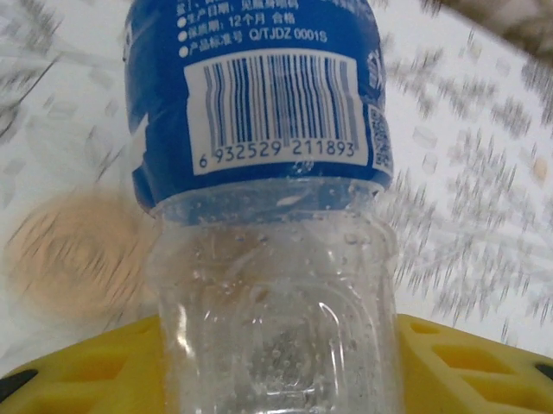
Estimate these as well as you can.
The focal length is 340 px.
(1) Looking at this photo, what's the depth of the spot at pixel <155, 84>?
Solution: 3 in
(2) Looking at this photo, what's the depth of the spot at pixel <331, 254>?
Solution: 3 in
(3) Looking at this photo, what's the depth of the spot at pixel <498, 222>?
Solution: 6 in
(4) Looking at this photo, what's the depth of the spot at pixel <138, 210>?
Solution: 4 in
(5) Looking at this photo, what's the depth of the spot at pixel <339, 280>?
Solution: 3 in
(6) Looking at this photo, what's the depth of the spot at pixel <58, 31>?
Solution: 4 in
